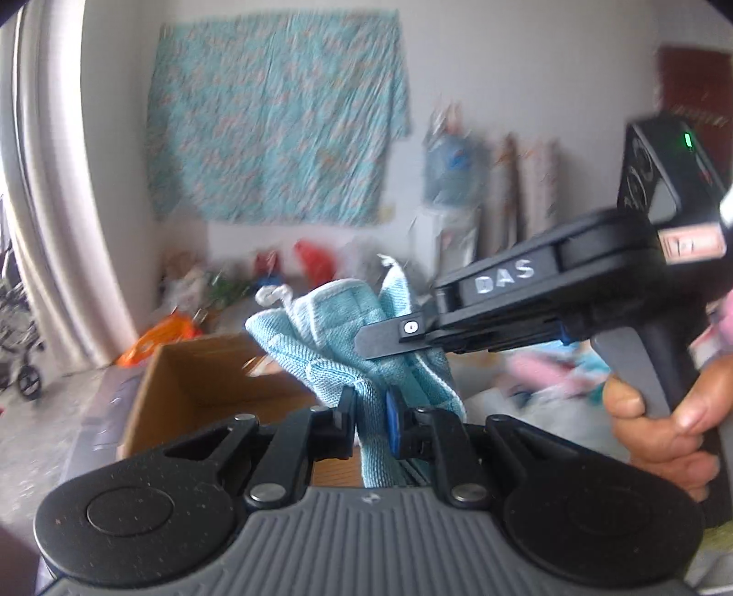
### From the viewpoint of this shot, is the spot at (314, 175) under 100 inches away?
Yep.

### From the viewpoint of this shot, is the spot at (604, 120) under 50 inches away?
Nope.

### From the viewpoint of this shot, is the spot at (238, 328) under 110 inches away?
Yep.

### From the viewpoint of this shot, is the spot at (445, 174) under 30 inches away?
Nope.

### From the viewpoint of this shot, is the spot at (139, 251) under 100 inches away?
Yep.

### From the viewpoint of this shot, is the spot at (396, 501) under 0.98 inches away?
Nope.

